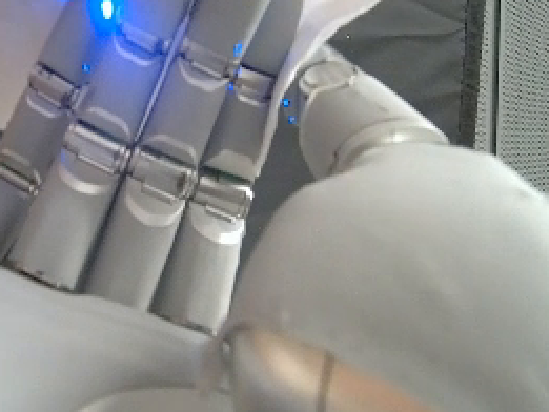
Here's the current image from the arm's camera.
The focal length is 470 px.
- estimated depth of the surface at 478,1: 78.1 cm.
- depth reading for the surface at 474,43: 79.2 cm.
- the surface at 438,116 depth estimate: 78.1 cm.
- direct distance the surface at 377,26–the surface at 478,1: 18.3 cm.
- distance from camera to the surface at 165,49: 10.5 cm.
